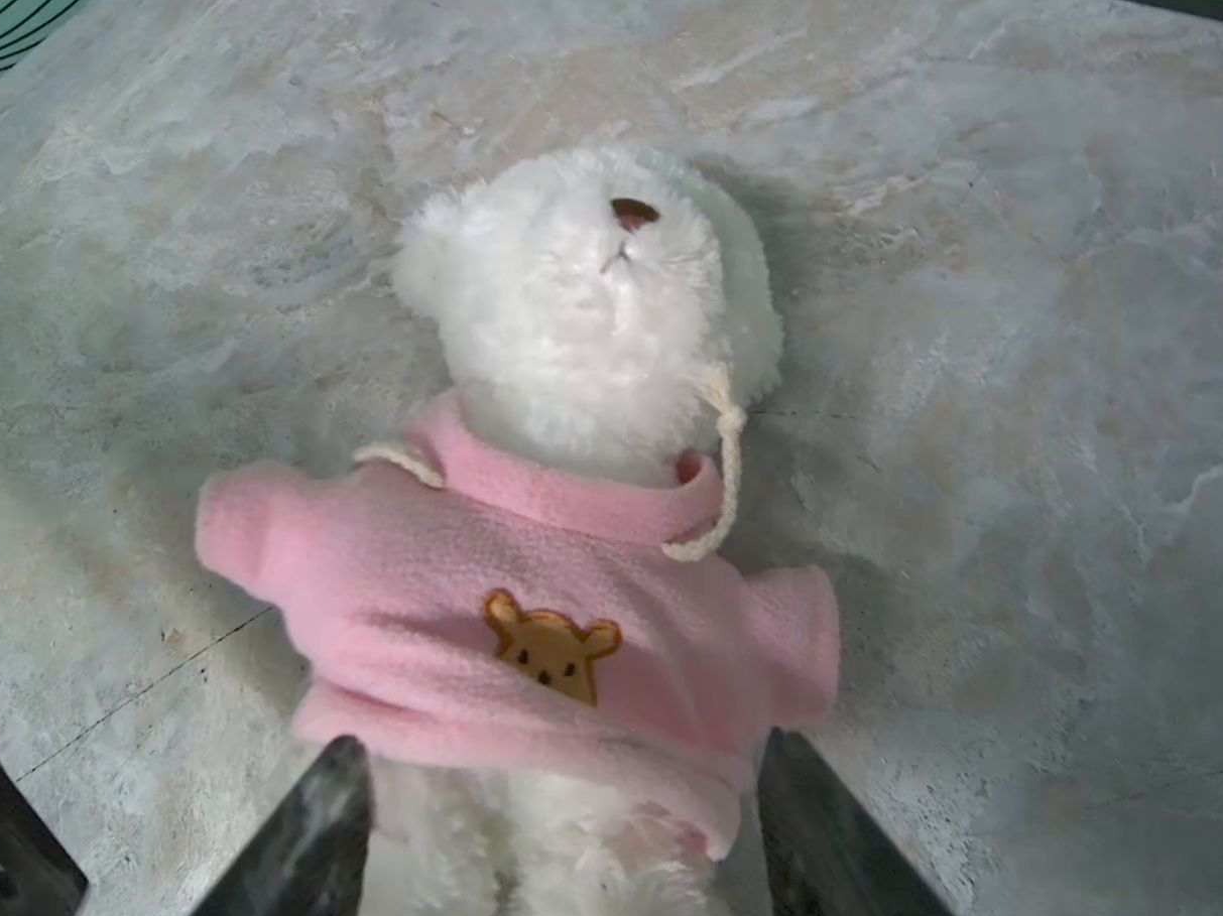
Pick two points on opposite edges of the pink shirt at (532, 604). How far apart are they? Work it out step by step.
Physical size ~ 18.6 cm
Edge pixels: (200, 507), (834, 693)
Size in pixels = sqrt((834 - 200)**2 + (693 - 507)**2) = 661 px
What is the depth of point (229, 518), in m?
0.175
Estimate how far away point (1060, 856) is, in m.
0.202
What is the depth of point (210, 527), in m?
0.175
